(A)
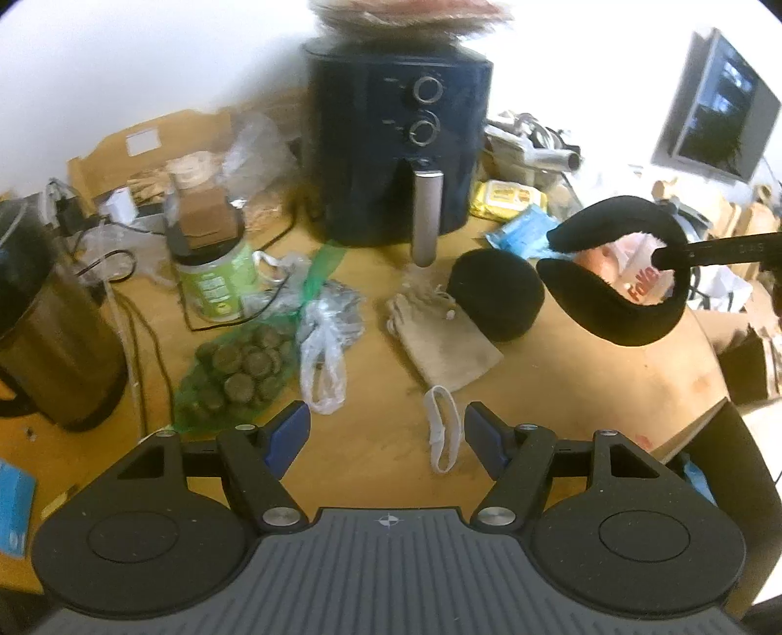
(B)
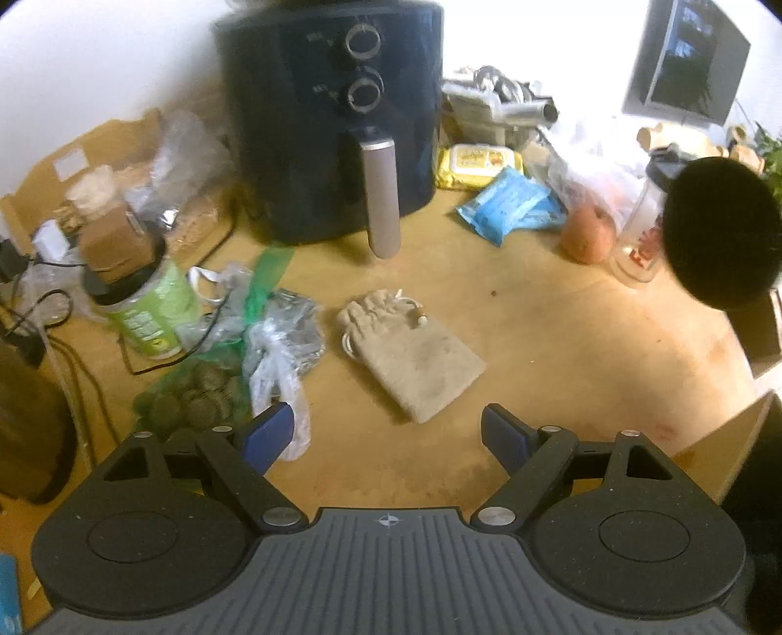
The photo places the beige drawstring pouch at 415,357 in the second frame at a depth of 12.5 inches.
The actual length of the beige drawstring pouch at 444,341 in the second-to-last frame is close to 5.4 inches.
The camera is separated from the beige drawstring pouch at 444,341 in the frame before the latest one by 15.5 inches.
